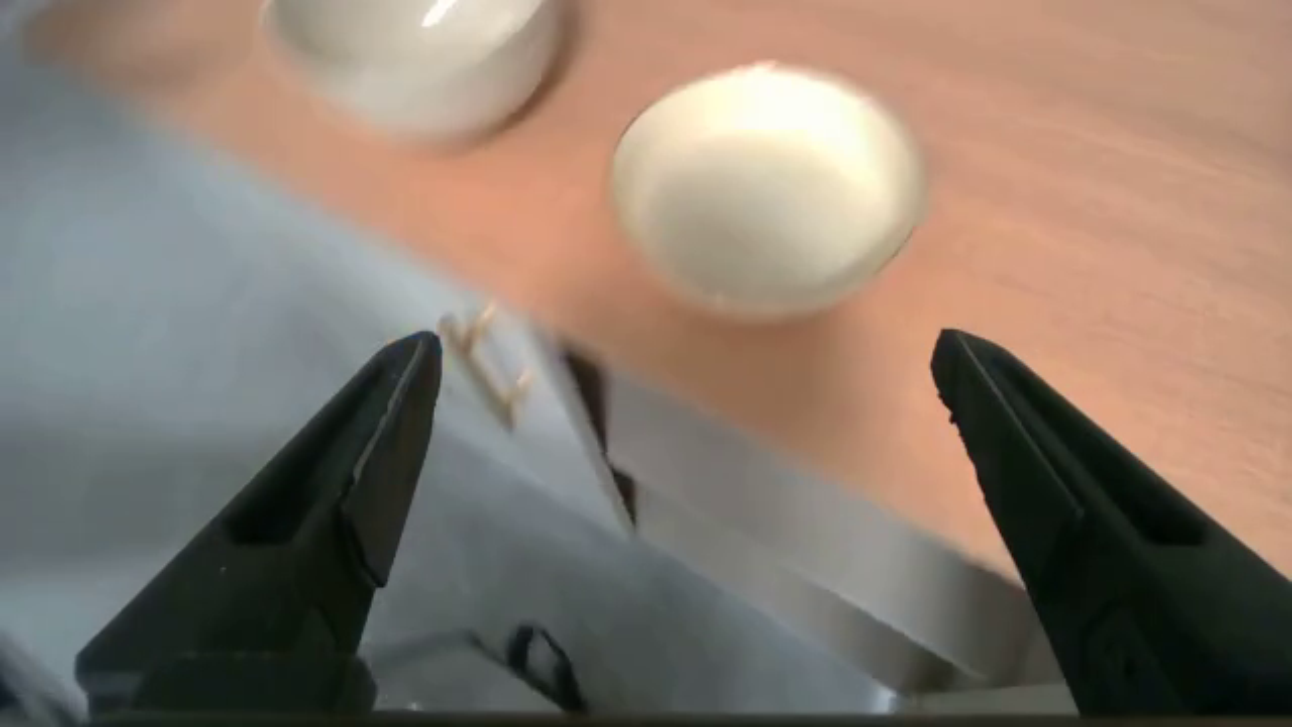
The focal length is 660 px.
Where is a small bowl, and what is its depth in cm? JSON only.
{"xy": [770, 168], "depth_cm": 33.8}
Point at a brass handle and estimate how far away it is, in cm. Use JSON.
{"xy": [465, 340], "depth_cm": 44.2}
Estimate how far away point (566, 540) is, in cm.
101.9
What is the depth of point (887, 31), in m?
0.371
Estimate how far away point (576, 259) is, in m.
0.335
